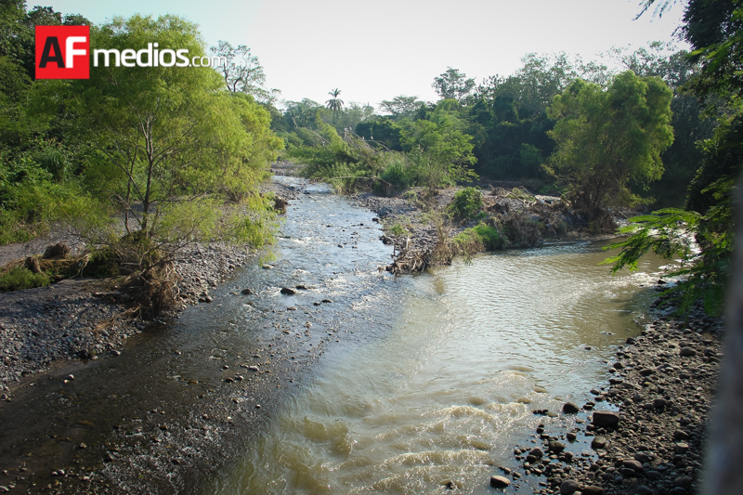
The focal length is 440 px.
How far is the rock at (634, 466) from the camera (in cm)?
605.3
